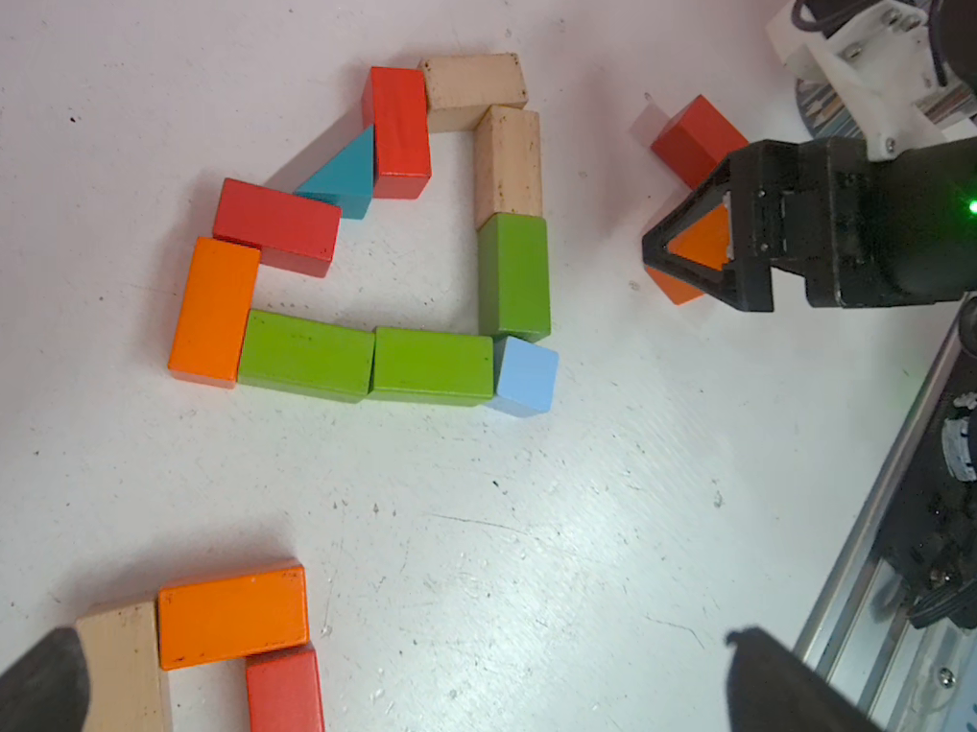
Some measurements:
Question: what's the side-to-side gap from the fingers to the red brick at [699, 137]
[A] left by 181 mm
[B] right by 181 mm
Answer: [B]

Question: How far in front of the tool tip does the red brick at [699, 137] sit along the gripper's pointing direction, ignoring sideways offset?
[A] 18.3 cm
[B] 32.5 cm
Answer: [B]

